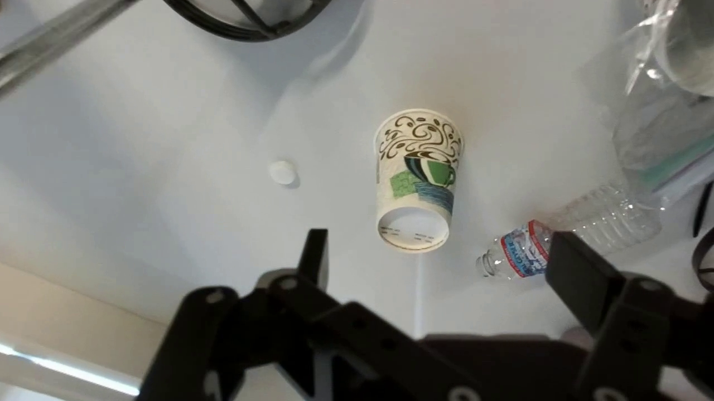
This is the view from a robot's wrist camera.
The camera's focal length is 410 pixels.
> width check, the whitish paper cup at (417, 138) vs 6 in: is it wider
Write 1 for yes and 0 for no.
0
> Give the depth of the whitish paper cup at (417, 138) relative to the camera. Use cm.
Roughly 36 cm.
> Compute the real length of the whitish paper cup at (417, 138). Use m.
It's about 0.13 m long.
